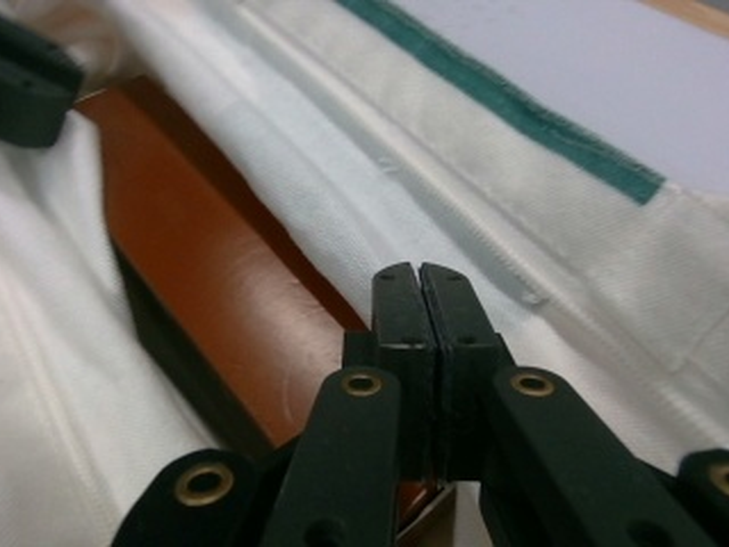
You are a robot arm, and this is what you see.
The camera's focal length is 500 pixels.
Give the depth of the point at (x=208, y=156) relative to the camera.
[a] 12.2 centimetres
[b] 17.9 centimetres
[c] 26.4 centimetres
[d] 38.8 centimetres
[b] 17.9 centimetres

Verify: the point at (x=190, y=217) has smaller depth from the camera than the point at (x=438, y=436).
[a] Yes
[b] No
[b] No

Which is the closer of the two, the point at (x=333, y=347) or the point at (x=197, y=219)?
[a] the point at (x=333, y=347)
[b] the point at (x=197, y=219)
[a] the point at (x=333, y=347)

Could you work out the distance between the point at (x=333, y=347) and the point at (x=190, y=217)?
[a] 14.4 centimetres
[b] 7.3 centimetres
[b] 7.3 centimetres

distance from camera to the point at (x=28, y=176)?
[a] 17.6 centimetres
[b] 9.5 centimetres
[c] 32.8 centimetres
[d] 60.9 centimetres
[a] 17.6 centimetres

I'd like the distance from the camera to the point at (x=71, y=158).
[a] 24.9 centimetres
[b] 8.8 centimetres
[c] 17.6 centimetres
[d] 12.4 centimetres
[c] 17.6 centimetres

What's the 3D distance the point at (x=197, y=219) to the point at (x=208, y=156)?
[a] 2.8 centimetres
[b] 1.5 centimetres
[a] 2.8 centimetres

Q: distance between the point at (x=438, y=436) and the point at (x=28, y=176)?
[a] 10.6 centimetres
[b] 17.3 centimetres
[c] 4.0 centimetres
[d] 6.5 centimetres
[b] 17.3 centimetres

